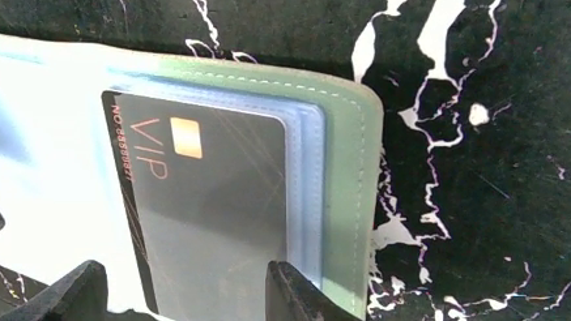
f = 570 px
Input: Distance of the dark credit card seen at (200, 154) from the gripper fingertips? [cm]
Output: 3.2
